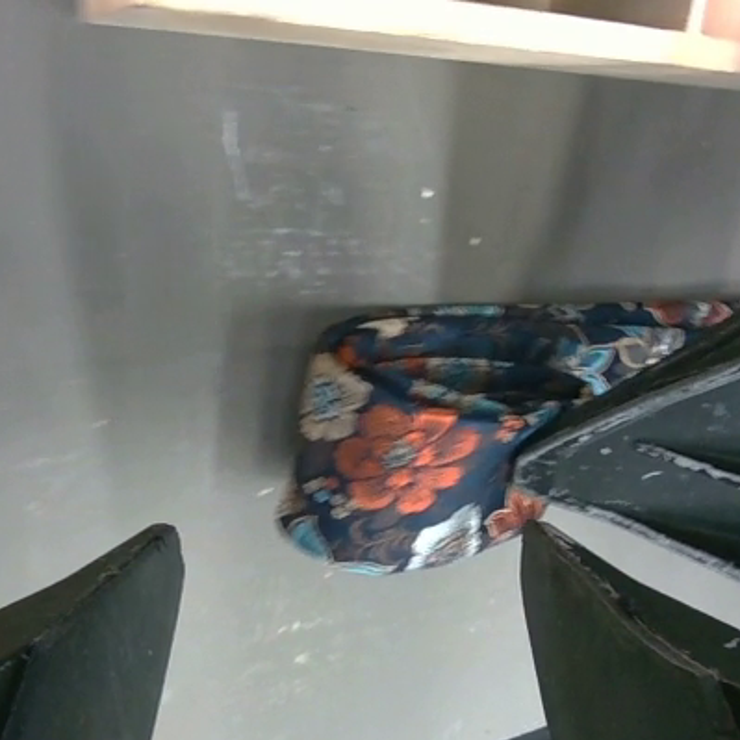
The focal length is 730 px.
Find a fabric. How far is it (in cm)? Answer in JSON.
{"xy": [421, 403], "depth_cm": 17.6}
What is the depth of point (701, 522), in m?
0.182
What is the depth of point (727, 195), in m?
0.238
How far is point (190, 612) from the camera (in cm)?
21.5
